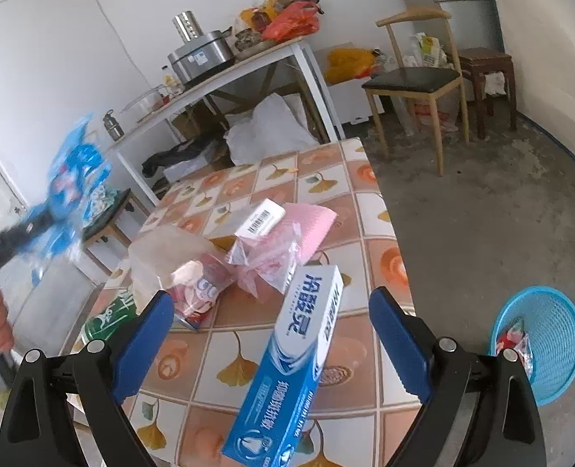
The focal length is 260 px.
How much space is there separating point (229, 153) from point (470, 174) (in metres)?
1.302

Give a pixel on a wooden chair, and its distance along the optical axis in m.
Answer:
[415, 81], 0.873 m

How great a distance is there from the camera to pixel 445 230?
31.90 inches

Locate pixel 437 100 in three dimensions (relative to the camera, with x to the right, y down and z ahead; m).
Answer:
(0.854, -0.725, 1.117)

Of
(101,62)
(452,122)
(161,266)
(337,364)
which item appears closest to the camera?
(337,364)

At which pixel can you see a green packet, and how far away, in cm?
(109,315), 29.5 cm

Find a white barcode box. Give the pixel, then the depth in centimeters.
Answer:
(264, 217), 33.0 centimeters

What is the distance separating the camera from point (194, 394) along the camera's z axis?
230 mm

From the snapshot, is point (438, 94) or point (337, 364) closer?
point (337, 364)

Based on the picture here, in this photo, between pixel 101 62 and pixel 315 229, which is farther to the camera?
pixel 101 62

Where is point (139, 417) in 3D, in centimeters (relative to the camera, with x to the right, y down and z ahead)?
(-17.6, 23.2, 21.8)

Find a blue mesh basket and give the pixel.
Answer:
[540,343]

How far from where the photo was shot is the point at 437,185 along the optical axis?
3.208ft

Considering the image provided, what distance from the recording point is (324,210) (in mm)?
340

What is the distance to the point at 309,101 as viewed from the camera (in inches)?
60.73

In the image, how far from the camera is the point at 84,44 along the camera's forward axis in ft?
4.272

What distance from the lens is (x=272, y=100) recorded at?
143.4 cm

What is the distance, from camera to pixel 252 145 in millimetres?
1485

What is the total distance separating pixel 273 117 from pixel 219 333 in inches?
56.68

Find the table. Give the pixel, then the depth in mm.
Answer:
(377, 239), 303 mm

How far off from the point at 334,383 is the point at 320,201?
0.274 m

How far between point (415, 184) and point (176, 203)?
0.977 metres

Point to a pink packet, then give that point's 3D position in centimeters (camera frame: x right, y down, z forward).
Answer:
[297, 235], at (1.0, 0.2, 26.1)
